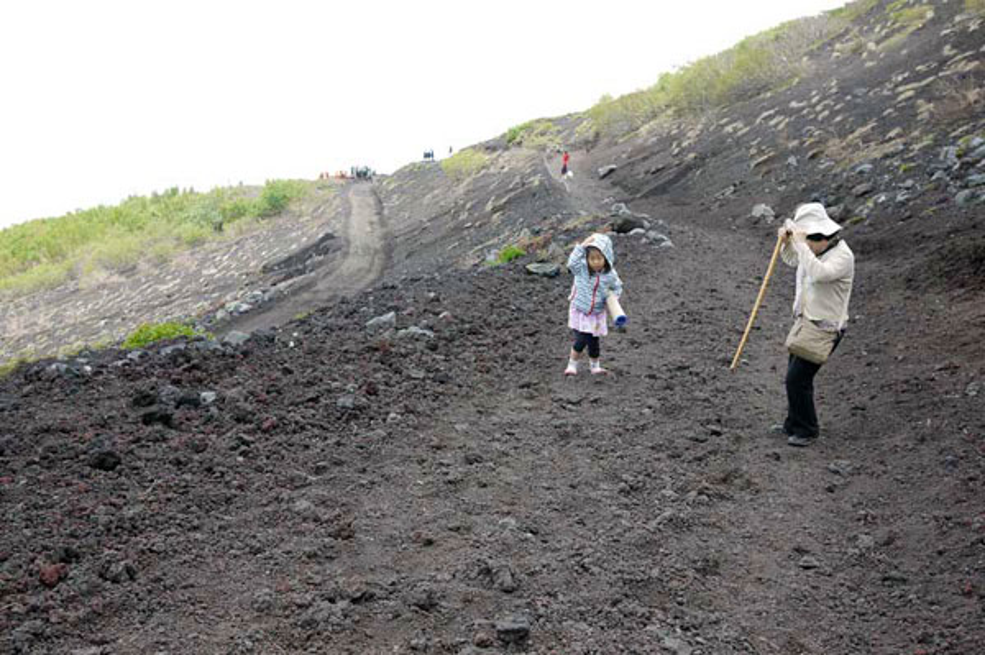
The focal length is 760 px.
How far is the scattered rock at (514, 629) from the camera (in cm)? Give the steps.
Opposite edges: (494, 628), (530, 628)
Actual size ≈ 16.3 cm
Apparent size = 530 - 494 = 36 px
Depth = focal length * actual size / apparent size = 760 * 16.3 / 36 = 344.1 cm
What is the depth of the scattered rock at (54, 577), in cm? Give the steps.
Opposite edges: (38, 574), (67, 574)
Actual size ≈ 14.3 cm
Apparent size = 67 - 38 = 29 px
Depth = focal length * actual size / apparent size = 760 * 14.3 / 29 = 374.8 cm
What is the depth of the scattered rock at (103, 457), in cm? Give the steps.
Opposite edges: (89, 458), (121, 459)
Actual size ≈ 21.6 cm
Apparent size = sqrt((121 - 89)^2 + (459 - 458)^2) = 32 px
Depth = focal length * actual size / apparent size = 760 * 21.6 / 32 = 513.0 cm
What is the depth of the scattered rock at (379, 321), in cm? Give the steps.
Opposite edges: (365, 326), (397, 317)
Actual size ≈ 39.3 cm
Apparent size = sqrt((397 - 365)^2 + (326 - 317)^2) = 33 px
Depth = focal length * actual size / apparent size = 760 * 39.3 / 33 = 905.1 cm
